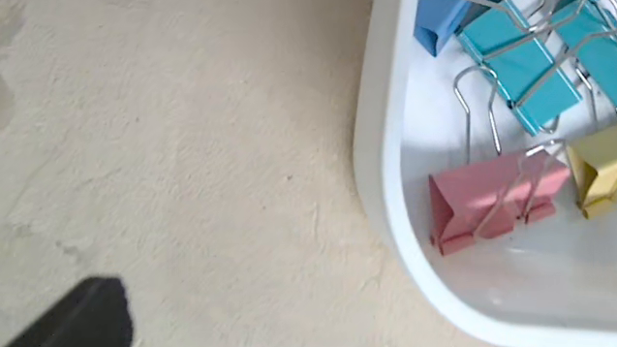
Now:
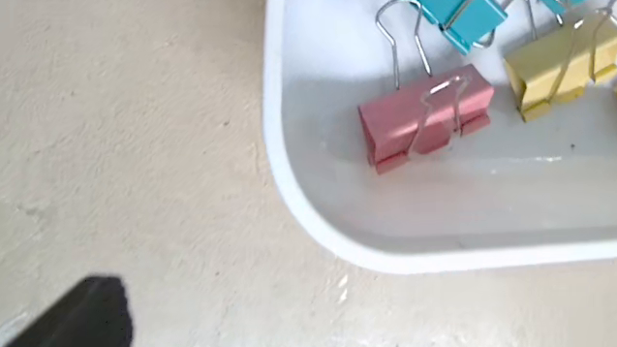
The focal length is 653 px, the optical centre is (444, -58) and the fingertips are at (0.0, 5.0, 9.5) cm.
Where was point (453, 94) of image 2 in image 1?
[540, 165]
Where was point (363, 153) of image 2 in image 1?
[429, 229]
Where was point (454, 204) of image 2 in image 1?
[518, 297]
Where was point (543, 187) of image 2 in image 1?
[605, 287]
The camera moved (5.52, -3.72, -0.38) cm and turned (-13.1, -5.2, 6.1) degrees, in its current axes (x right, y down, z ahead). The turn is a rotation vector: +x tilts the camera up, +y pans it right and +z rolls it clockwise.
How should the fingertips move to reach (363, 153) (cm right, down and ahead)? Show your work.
Match in image 1: (429, 229)
Lens distortion: small
With the camera's turn undone = (429, 229) rotated by (13.1, 5.2, -6.1) degrees = (508, 62)
Shift in x = 508 - 363 = 145 px
Pixels from centre = 508 - 444 = 64 px
Depth = (focal length · move right - pixels from centre · move ahead) / shift = (653 · 5.52 - 64 · (-0.38)) / 145 = (3604.56 - (-24.32)) / 145 = 3628.88 / 145 = 25.0 cm
Right of the camera ≈ -3.1 cm
Down from the camera ≈ 7.6 cm
From the fingertips = (right, down, depth) - fingertips = (-3.1, 7.6, 25.0) - (0.0, 5.0, 9.5) = (-3.1, 2.6, 15.5) cm
Between the fingers? no
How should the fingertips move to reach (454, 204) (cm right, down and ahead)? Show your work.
Match in image 1: (518, 297)
Lens distortion: small
With the camera's turn undone = (518, 297) rotated by (13.1, 5.2, -6.1) degrees = (597, 115)
Shift in x = 597 - 454 = 143 px
Pixels from centre = 597 - 444 = 153 px
Depth = (focal length · move right - pixels from centre · move ahead) / shift = (653 · 5.52 - 153 · (-0.38)) / 143 = (3604.56 - (-58.14)) / 143 = 3662.7 / 143 = 25.6 cm
Right of the camera ≈ 0.4 cm
Down from the camera ≈ 9.6 cm
From the fingertips = (right, down, depth) - fingertips = (0.4, 9.6, 25.6) - (0.0, 5.0, 9.5) = (0.4, 4.6, 16.1) cm
Between the fingers? no
